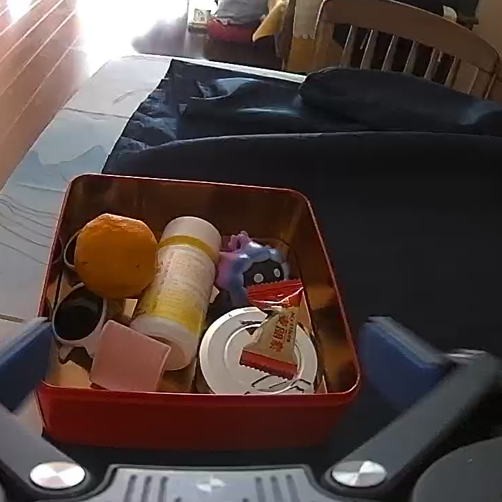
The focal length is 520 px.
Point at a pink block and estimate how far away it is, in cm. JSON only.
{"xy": [128, 356], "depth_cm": 28.7}
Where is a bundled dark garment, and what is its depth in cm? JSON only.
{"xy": [386, 93], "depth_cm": 61.8}
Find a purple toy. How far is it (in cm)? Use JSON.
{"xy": [248, 262], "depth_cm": 34.1}
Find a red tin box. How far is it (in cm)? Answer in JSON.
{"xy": [194, 413], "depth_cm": 25.4}
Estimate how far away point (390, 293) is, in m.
0.409
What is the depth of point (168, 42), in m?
2.688
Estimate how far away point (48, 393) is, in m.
0.242
